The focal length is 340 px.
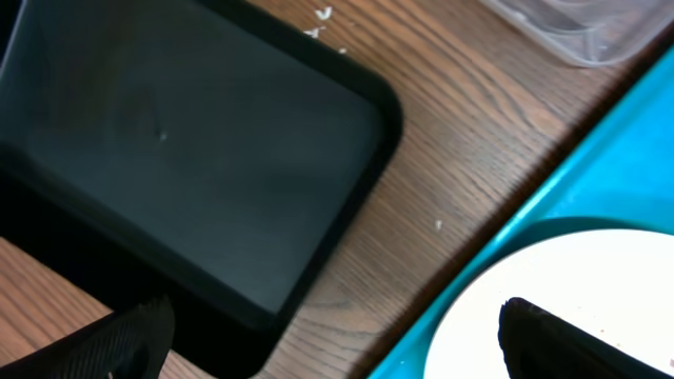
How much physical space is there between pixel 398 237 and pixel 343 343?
80mm

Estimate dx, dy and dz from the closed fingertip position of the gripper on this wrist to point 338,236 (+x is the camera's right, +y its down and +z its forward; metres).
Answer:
(0.001, -0.005, 0.119)

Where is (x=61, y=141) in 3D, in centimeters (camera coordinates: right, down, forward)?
(-19.5, -3.4, 23.9)

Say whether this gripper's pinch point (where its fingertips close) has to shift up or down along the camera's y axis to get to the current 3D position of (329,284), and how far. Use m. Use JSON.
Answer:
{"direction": "down", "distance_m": 0.027}

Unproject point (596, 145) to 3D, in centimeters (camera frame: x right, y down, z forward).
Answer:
(13.3, -2.3, 17.4)

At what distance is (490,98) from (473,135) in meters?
0.022

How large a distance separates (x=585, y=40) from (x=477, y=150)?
76mm

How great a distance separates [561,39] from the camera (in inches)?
6.99

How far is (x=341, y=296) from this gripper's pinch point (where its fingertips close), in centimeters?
12.8

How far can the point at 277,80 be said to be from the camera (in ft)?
0.685

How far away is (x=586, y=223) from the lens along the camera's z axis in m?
0.185

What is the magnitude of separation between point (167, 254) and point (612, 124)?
0.276 metres

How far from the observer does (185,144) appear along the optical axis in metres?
0.224

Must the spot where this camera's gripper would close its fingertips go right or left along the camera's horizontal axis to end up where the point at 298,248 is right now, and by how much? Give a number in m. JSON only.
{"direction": "left", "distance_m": 0.024}

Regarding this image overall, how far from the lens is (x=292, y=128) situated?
211 millimetres

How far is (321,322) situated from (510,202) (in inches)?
5.43

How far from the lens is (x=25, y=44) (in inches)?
9.23

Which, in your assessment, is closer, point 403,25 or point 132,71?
point 403,25

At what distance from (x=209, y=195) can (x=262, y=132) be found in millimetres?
56

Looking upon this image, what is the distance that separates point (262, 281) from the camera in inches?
8.91

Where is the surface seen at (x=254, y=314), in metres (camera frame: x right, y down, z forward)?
(-0.057, 0.083, 0.230)

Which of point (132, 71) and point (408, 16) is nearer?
point (408, 16)

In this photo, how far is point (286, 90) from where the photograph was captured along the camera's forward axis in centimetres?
20.8

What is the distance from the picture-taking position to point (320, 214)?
214 millimetres

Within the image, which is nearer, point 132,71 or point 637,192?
point 637,192
